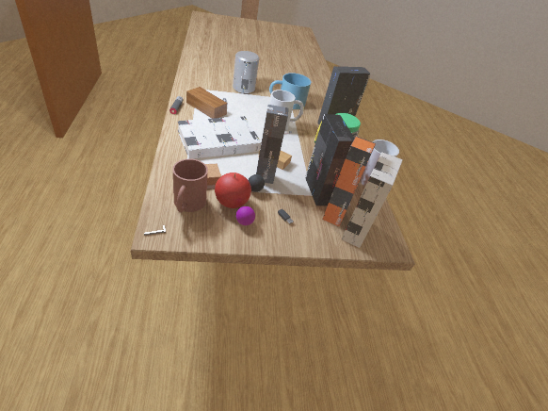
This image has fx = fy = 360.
[INFO] depth reading for the block @ (206, 103): 1.00 m
[INFO] nearer to lens (the book @ (217, 137) / the box @ (271, 141)): the box
[INFO] pixel (70, 183) or pixel (318, 177) nearer camera: pixel (318, 177)
